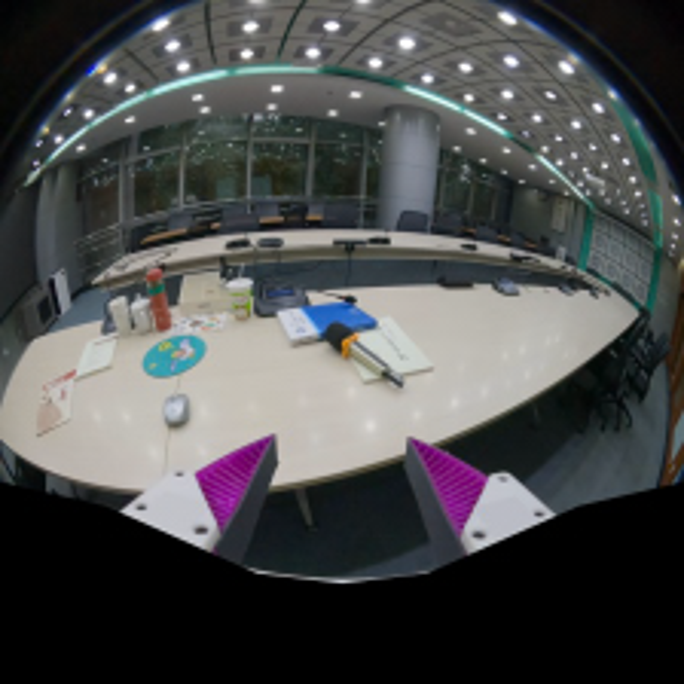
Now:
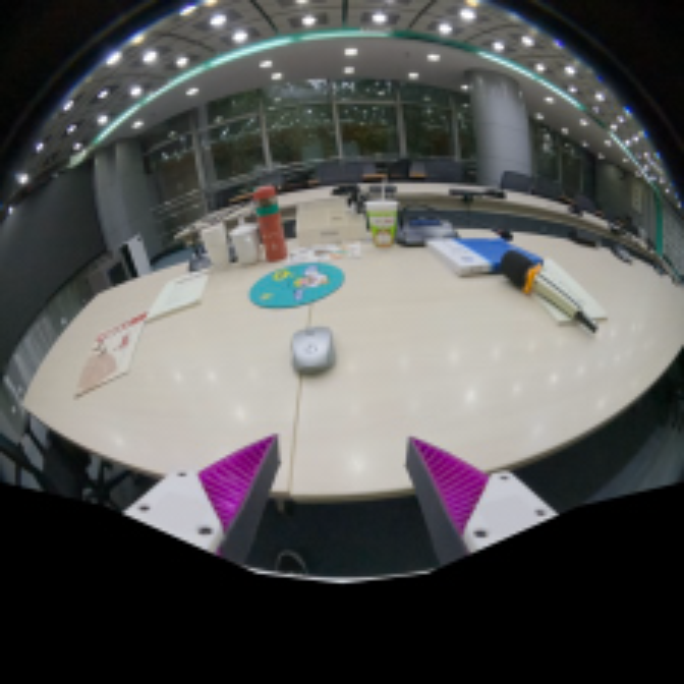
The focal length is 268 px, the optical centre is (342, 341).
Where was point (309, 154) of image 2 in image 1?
[223, 189]
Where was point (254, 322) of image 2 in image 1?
[144, 387]
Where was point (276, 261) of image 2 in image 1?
[163, 330]
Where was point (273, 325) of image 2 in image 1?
[155, 390]
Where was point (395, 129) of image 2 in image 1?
[306, 167]
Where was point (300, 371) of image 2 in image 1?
[169, 424]
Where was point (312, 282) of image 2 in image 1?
[183, 355]
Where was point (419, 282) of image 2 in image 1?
[258, 354]
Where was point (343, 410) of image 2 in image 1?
[190, 449]
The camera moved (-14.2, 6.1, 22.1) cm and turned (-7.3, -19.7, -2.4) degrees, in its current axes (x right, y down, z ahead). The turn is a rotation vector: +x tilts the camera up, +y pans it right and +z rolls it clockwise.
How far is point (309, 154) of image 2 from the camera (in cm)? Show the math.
In image 1: (223, 189)
Lens distortion: too large to triangulate
Estimated depth ≈ 426.1 cm
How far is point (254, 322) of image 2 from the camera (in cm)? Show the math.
In image 1: (144, 387)
Lens distortion: too large to triangulate
Estimated depth ≈ 49.0 cm
